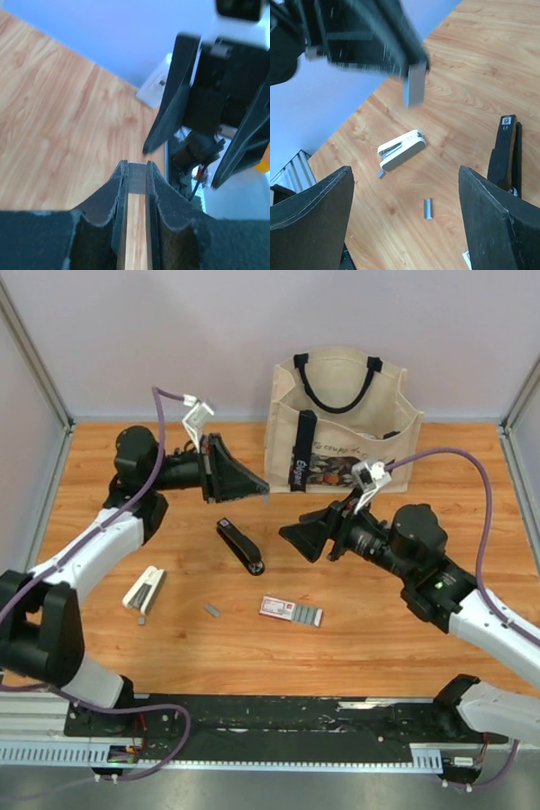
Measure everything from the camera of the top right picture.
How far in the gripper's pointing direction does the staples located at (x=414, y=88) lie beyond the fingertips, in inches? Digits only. 2.0
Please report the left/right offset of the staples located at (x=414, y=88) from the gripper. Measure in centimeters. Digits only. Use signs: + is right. 1.1
